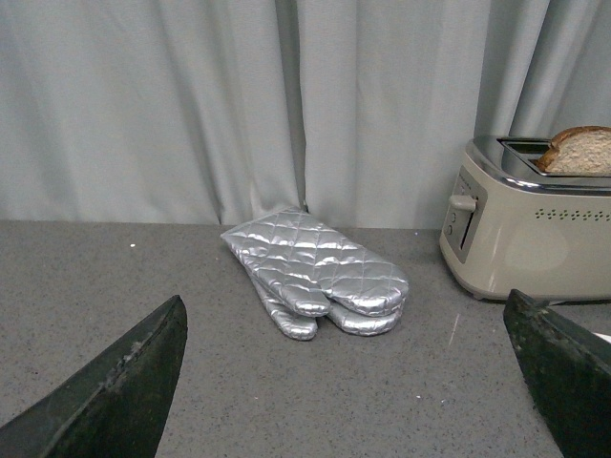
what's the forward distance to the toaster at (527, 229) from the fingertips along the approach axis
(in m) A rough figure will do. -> To be level with the toaster at (527, 229), the gripper must still advance 0.31 metres.
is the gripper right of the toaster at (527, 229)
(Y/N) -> N.
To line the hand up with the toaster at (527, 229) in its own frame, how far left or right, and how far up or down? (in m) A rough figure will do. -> Aligning the claw with the toaster at (527, 229) in the tool frame takes 0.25 metres right and 0.15 metres down.
